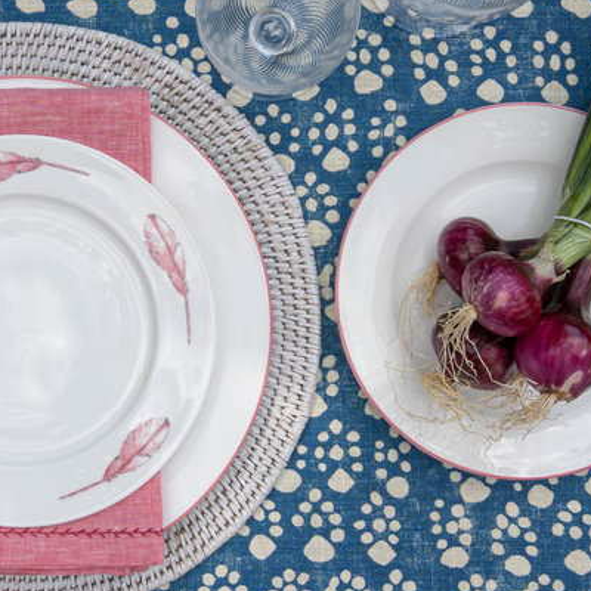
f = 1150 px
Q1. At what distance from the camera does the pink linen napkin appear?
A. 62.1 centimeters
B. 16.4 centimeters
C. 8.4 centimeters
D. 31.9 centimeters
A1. A.

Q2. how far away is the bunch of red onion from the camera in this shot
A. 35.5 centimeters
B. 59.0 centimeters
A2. B.

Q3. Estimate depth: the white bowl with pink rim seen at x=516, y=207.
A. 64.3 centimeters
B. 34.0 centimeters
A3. A.

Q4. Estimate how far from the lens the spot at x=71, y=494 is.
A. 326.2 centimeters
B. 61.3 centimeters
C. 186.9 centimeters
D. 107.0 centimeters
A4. B.

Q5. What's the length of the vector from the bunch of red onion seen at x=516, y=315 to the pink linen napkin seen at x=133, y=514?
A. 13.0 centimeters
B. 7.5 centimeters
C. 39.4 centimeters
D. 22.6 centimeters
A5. D.

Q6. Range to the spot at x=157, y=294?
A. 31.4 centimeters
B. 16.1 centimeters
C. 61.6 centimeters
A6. C.

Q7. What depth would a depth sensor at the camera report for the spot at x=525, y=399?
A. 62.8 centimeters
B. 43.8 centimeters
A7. A.

